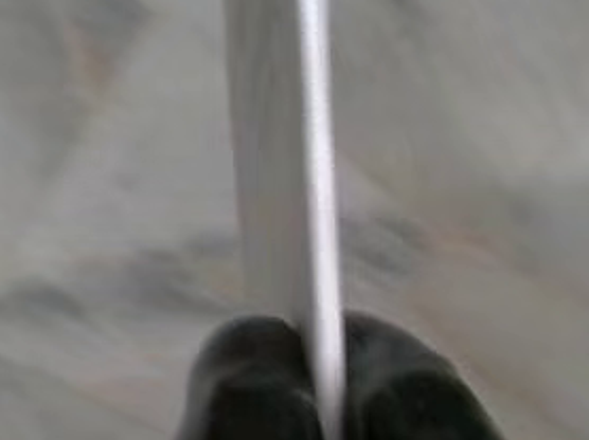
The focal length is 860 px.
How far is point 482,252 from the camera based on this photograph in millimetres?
834

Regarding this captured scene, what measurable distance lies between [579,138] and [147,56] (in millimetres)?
427

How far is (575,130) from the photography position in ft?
2.88

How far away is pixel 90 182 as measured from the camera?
780 mm

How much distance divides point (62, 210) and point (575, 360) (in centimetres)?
49.7

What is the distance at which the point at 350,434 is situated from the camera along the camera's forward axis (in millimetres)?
73

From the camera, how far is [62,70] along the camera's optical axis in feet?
2.70

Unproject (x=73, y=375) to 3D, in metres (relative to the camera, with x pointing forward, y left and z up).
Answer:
(0.696, 0.186, -0.130)

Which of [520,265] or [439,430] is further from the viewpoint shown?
[520,265]

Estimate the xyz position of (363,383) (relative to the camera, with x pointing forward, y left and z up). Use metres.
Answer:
(0.074, -0.006, -0.014)

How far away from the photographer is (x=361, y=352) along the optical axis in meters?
0.08

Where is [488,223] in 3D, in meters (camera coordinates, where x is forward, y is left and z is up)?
(0.843, -0.182, -0.004)

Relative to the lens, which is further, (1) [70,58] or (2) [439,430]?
(1) [70,58]

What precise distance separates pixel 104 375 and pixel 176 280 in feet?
0.34

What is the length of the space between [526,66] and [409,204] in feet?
0.61

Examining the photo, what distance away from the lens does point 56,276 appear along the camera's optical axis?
0.74m

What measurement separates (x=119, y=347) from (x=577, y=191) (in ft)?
1.53

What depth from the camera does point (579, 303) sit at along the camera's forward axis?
0.84m

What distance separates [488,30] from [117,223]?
0.42 m

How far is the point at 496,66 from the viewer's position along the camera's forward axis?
0.88 meters
